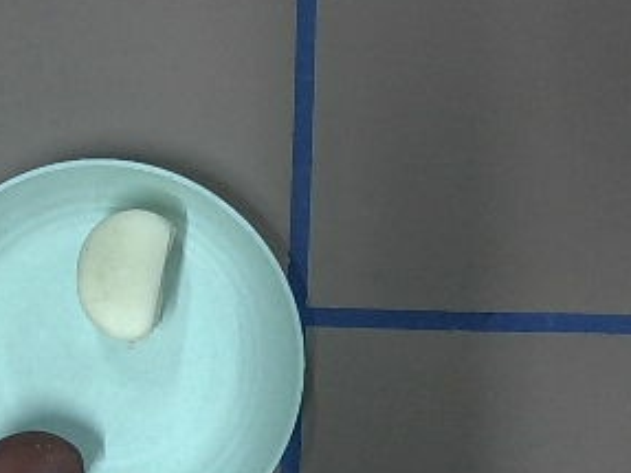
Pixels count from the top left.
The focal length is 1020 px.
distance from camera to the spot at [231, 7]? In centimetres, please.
Roughly 52.4 centimetres.

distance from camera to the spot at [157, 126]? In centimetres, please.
Roughly 52.1 centimetres.

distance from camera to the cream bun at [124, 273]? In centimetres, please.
Roughly 47.8 centimetres.

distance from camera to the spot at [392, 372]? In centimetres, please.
Roughly 53.1 centimetres.

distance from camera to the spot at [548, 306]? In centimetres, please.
Roughly 53.7 centimetres.

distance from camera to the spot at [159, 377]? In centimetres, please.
Roughly 51.8 centimetres.

